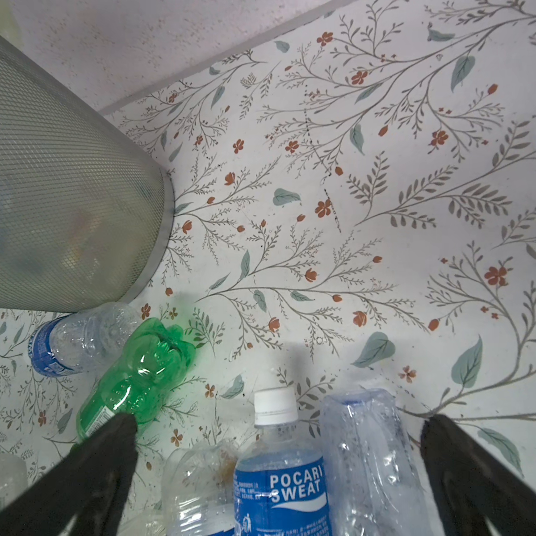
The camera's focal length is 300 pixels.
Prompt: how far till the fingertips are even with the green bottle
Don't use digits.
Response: Fourteen centimetres.

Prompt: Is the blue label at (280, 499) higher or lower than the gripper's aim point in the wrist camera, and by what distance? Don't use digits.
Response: Eleven centimetres down.

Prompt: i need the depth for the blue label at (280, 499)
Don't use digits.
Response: Eighteen centimetres.

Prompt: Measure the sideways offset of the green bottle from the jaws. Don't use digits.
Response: Thirteen centimetres to the left.

